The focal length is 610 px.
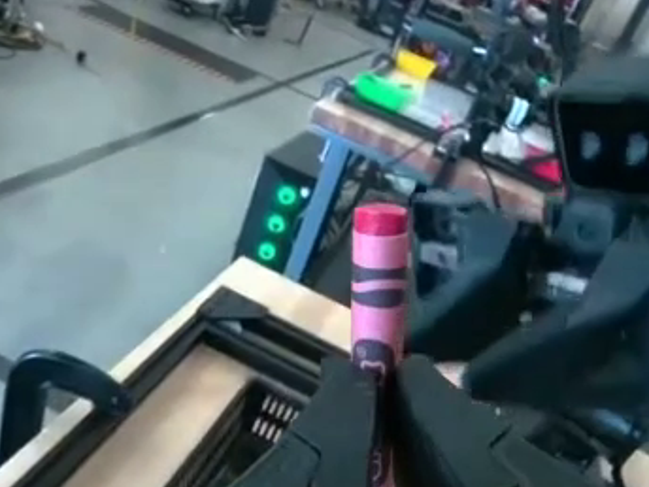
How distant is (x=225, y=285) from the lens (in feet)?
2.244

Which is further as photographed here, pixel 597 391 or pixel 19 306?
pixel 19 306

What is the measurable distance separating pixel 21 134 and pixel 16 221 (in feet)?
2.471

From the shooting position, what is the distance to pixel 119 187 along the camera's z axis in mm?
2669

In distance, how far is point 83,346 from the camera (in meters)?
1.769

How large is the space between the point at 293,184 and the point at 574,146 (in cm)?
195.3

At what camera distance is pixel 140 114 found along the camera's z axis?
3469mm

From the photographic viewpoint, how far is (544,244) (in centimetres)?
24.7

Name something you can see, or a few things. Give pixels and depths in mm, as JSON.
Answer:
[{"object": "pink crayon", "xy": [376, 285], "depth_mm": 98}]

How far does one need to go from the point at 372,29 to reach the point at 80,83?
121.36 inches

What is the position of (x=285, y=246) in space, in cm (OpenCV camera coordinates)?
(-14.1, 1.3, 223.6)

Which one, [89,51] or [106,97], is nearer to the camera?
[106,97]

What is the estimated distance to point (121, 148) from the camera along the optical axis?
118.76 inches

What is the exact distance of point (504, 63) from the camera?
4.947ft

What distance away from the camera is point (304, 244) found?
1882 mm

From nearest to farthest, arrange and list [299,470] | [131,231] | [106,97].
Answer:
[299,470] < [131,231] < [106,97]

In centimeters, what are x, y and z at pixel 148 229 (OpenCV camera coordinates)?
(-70.4, -5.4, 244.8)

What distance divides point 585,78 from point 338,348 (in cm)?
47.6
